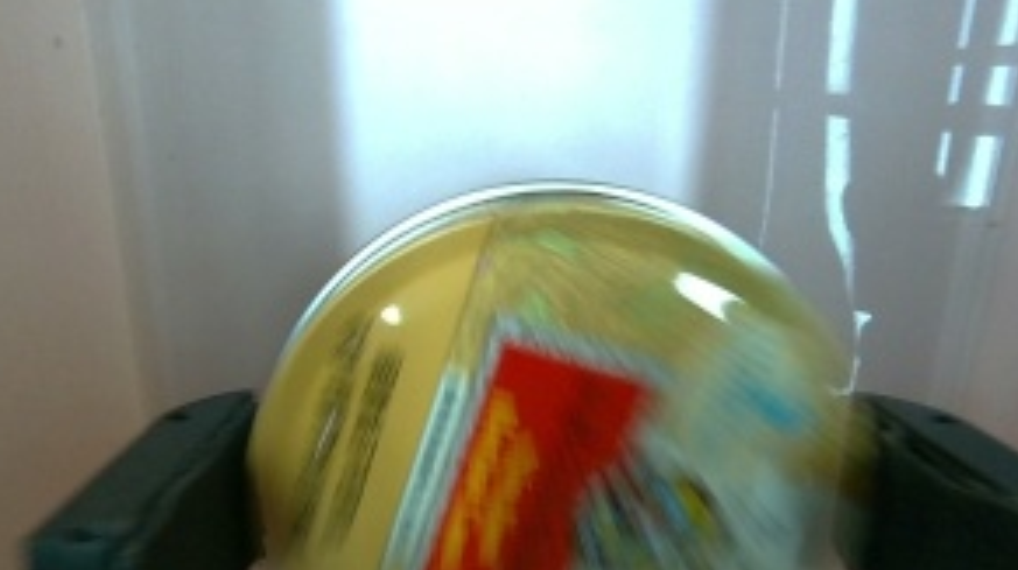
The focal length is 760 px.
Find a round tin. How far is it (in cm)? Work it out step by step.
Position in the image: (554, 410)
Endpoints: (260, 414), (826, 508)
Apparent size = √((826 - 260)² + (508 - 414)²) = 574 px
Real size ≈ 5.4 cm
Depth = focal length · real size / apparent size = 760 · 5.4 / 574 = 7.1 cm
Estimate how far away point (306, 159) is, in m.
0.12
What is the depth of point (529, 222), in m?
0.06
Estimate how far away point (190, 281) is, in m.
0.13
